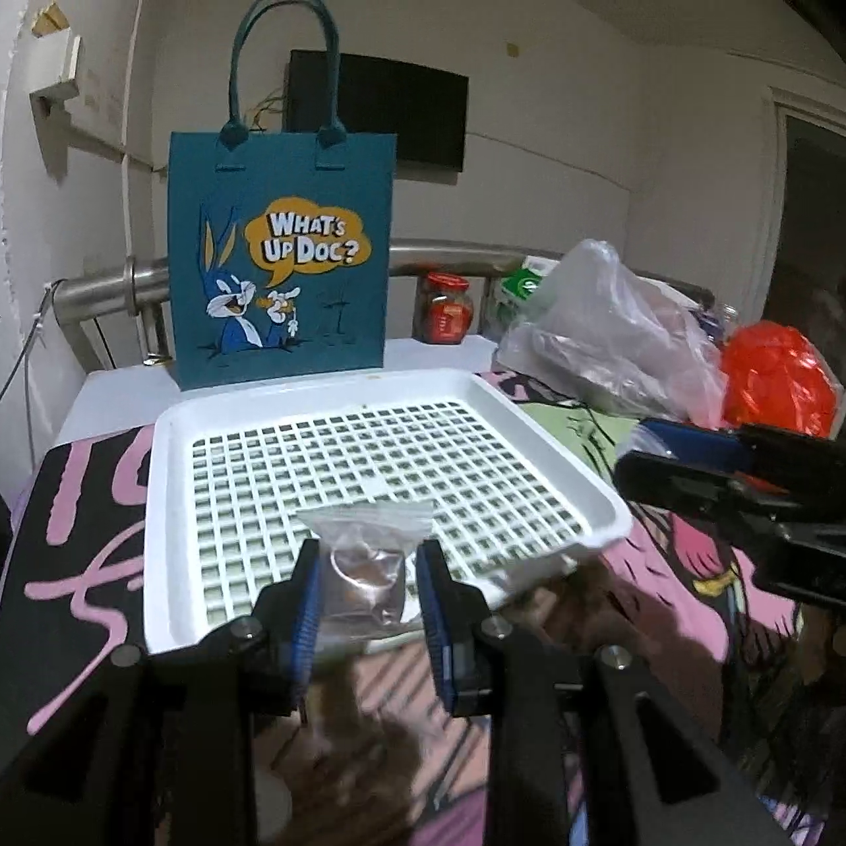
Would the red-lidded jar make it through a 5 cm-wide passage?
A) Yes
B) No
B

Report the point-to-point distance between the red-lidded jar at (x=444, y=307) and the patterned tabletop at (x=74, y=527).
A) 29.8 cm
B) 163.7 cm
C) 92.7 cm
D) 52.6 cm
D

Can you tell how far the white slotted tray is from the camera?
A) 11.5 cm
B) 23.4 cm
C) 16.4 cm
D) 33.4 cm
B

Need to know the nearer one: the teal cartoon tote bag or the patterned tabletop.
A) the patterned tabletop
B) the teal cartoon tote bag
A

Tell me the distance from the viewpoint to the red-lidded jar.
A) 55.5 cm
B) 80.0 cm
A

